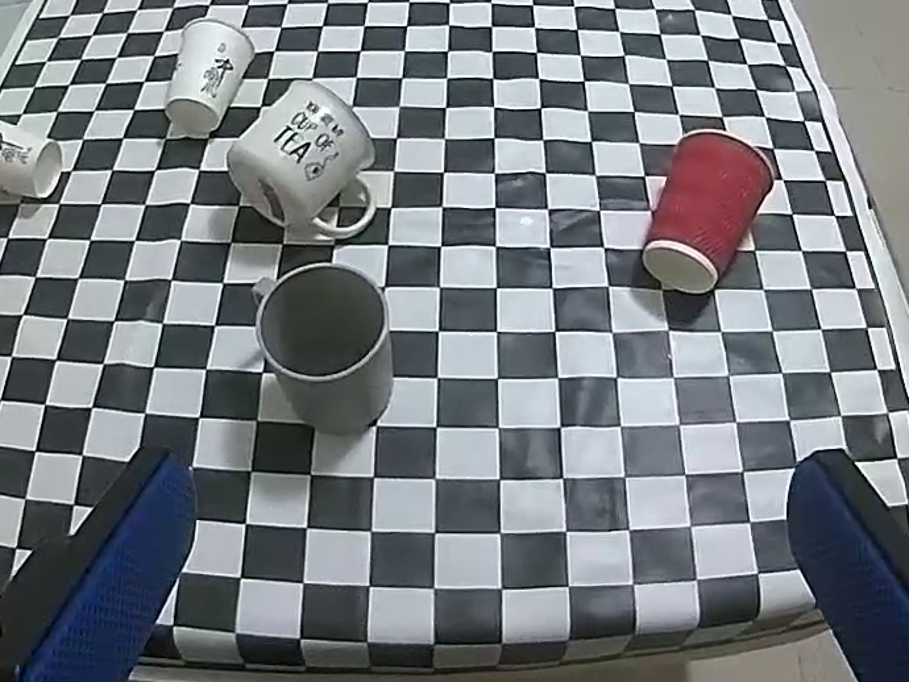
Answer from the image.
**Would a person facing the camera need to reach to their right to get the red cup at (718, 181)?**
no

**Looking at this photo, which side of the red cup at (718, 181) holds the grey mug at (323, 324), right or left?**
left

